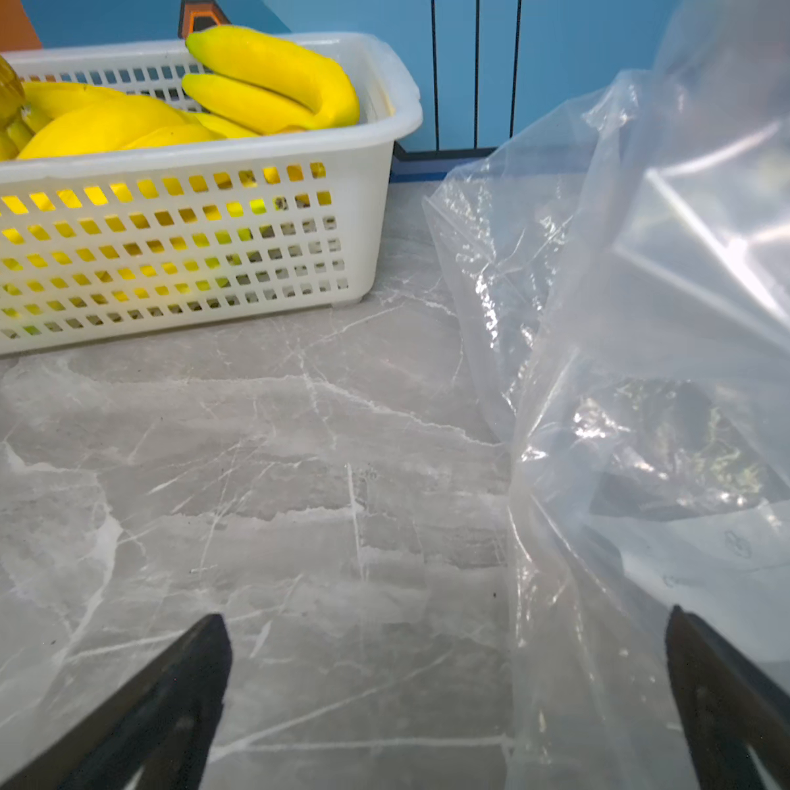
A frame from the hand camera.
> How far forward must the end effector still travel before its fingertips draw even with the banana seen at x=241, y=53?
~338 mm.
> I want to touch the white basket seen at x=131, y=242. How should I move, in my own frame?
Left: 156 mm, then up: 50 mm, then forward: 157 mm.
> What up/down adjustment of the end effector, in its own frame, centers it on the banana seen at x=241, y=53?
Up: 148 mm.
